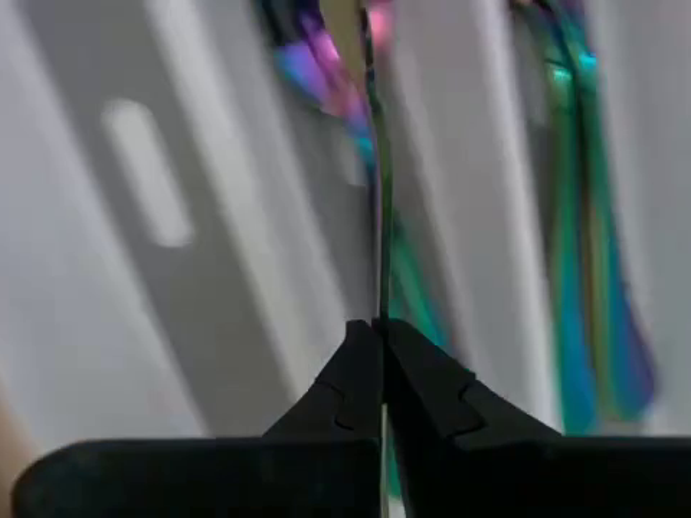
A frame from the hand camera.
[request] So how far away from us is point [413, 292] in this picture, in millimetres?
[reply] About 145 millimetres
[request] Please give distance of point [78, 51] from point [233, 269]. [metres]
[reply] About 0.073 metres
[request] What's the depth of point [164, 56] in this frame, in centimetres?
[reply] About 12.6 centimetres
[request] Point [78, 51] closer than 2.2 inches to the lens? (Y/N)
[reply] N
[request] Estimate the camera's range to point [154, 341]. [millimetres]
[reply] About 146 millimetres
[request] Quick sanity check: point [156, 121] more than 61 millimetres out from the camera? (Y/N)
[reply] Y
